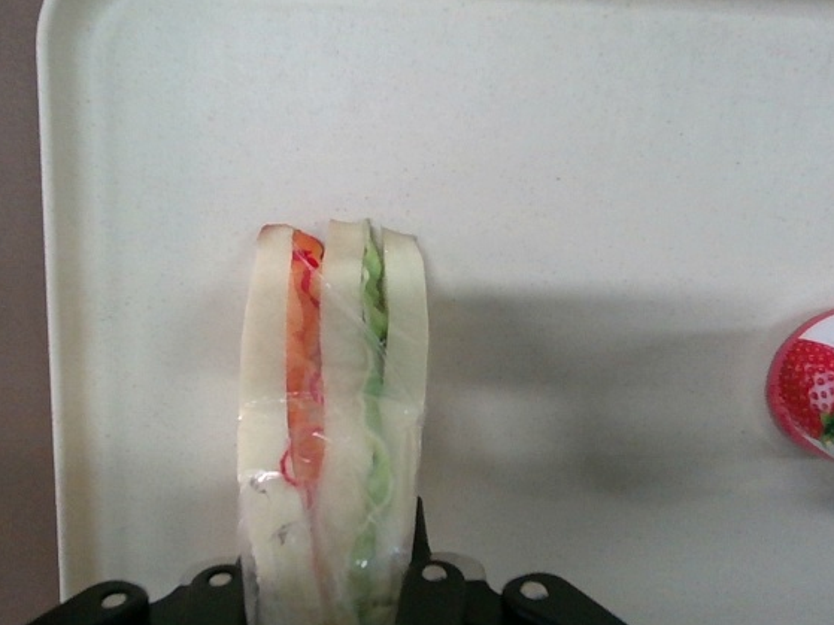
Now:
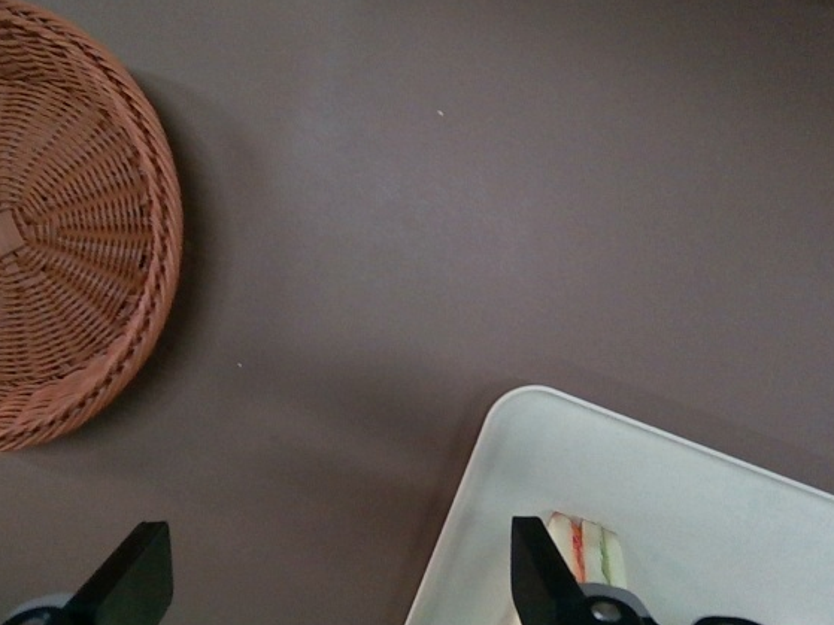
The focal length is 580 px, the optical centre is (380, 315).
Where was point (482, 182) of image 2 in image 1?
out of view
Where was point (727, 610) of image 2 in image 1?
[665, 311]
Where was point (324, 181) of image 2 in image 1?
out of view
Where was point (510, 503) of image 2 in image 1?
[175, 231]
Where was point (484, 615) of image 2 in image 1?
[212, 469]
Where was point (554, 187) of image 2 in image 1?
out of view
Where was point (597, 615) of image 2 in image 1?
on the gripper
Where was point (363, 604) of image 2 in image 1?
[0, 518]
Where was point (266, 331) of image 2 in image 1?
out of view
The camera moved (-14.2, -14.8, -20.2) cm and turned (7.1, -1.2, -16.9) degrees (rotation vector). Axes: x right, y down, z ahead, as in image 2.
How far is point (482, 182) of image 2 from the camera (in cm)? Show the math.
In image 1: out of view, so can't triangulate
Depth ≈ 38.9 cm
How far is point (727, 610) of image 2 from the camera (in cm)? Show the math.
In image 1: (665, 311)
Lens distortion: small
Corrected for the turn = (665, 311) rotated by (-7.1, 1.2, 16.9) degrees = (663, 470)
Disparity in y = 470 - 610 = -140 px
Pixels from centre = 470 - 315 = 155 px
Depth = (focal length × move down - pixels from centre × move ahead) / disparity = (580 × (-14.8) - 155 × (-20.2)) / (-140) = (-8584 - (-3131)) / (-140) = -5453 / (-140) = 39.0 cm
